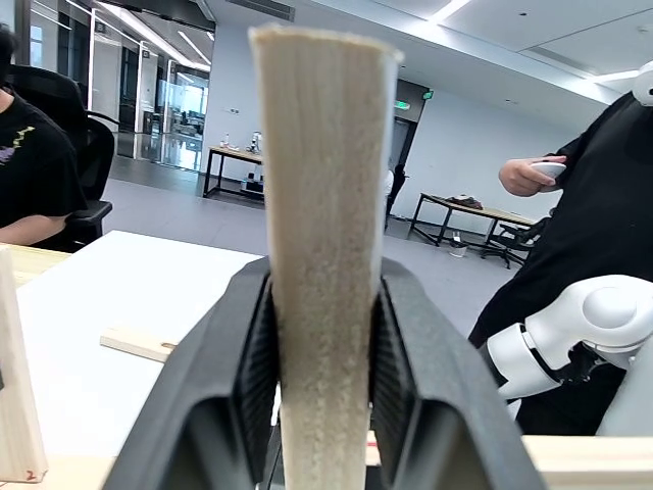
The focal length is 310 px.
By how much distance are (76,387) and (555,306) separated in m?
0.614

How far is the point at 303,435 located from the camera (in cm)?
8.0

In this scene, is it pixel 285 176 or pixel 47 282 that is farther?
pixel 47 282

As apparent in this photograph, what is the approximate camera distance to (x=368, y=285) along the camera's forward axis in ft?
0.218

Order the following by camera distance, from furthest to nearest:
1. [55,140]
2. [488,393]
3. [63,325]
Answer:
[55,140] → [63,325] → [488,393]

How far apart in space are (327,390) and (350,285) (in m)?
0.029

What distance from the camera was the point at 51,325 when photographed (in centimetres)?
50.6

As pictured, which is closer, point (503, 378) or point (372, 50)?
point (372, 50)

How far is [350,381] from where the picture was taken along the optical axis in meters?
0.074

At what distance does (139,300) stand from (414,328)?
0.700 m

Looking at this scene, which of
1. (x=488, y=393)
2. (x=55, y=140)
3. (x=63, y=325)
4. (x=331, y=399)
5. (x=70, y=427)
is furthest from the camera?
(x=55, y=140)

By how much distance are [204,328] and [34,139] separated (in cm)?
120.0

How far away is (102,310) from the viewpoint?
22.53 inches

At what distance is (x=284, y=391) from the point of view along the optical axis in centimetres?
7.6

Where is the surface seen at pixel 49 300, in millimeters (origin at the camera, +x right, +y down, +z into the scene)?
(-495, 87, 557)

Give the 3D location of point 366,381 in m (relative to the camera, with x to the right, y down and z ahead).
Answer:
(0.010, 0.031, 0.074)

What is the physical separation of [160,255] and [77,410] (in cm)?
51.7

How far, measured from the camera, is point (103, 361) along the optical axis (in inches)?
18.38

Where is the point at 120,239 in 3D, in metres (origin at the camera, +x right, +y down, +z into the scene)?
(-0.570, -0.037, 0.870)

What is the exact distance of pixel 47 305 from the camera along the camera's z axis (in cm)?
54.5

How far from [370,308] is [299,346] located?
1.9 centimetres

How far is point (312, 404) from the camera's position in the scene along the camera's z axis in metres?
0.077

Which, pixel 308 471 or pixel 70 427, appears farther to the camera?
pixel 70 427
